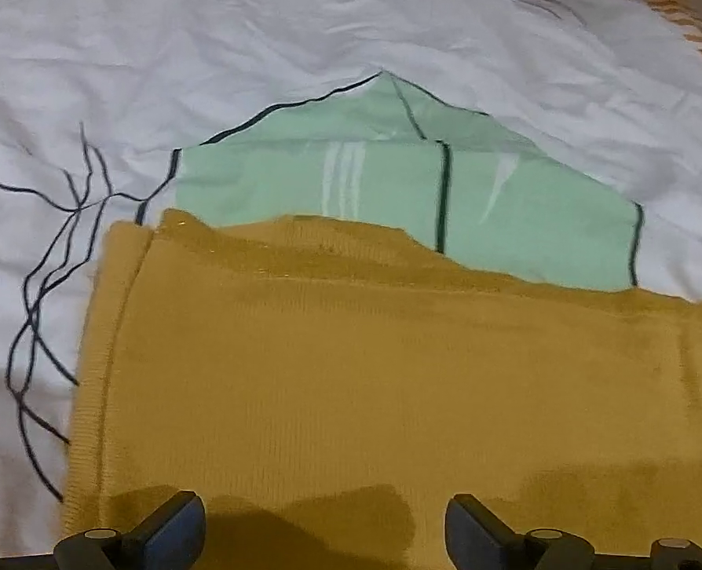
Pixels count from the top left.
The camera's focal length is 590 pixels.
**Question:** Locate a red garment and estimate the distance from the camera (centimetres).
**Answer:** Not in this picture.

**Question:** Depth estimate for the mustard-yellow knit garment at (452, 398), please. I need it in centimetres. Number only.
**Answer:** 20.2

